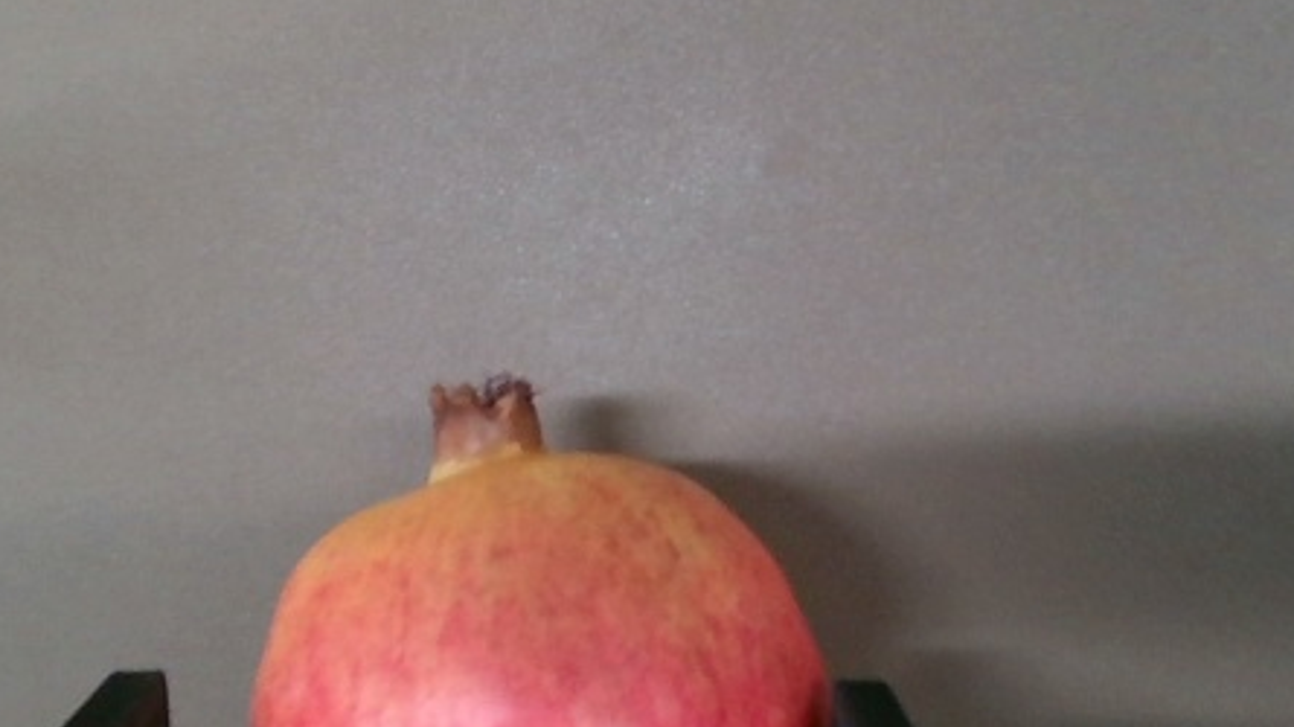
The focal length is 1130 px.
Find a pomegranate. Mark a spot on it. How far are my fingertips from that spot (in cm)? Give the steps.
Where the fingertips would meet: at (509, 705), depth: about 16.4 cm
Pomegranate: at (539, 696), depth: about 12.6 cm
Forward = object depth - fingertip depth = 12.6 - 16.4 = -3.8 cm
Right of the fingertips: about 0.6 cm
Down from the fingertips: about -1.5 cm
Straight-line distance = sqrt(forward^2 + right^2 + down^2) = sqrt((-3.8)^2 + 0.6^2 + (-1.5)^2) = 4.1 cm
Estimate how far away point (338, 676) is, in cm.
13.4
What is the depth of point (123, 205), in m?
0.224
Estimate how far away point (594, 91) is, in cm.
19.7
